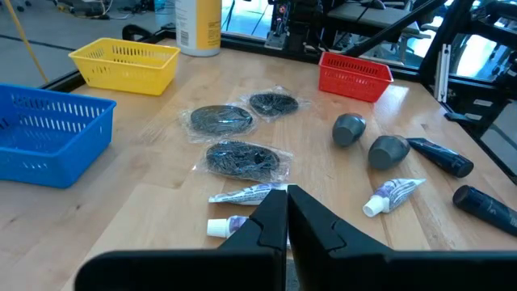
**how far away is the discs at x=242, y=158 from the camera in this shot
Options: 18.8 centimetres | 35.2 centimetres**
35.2 centimetres

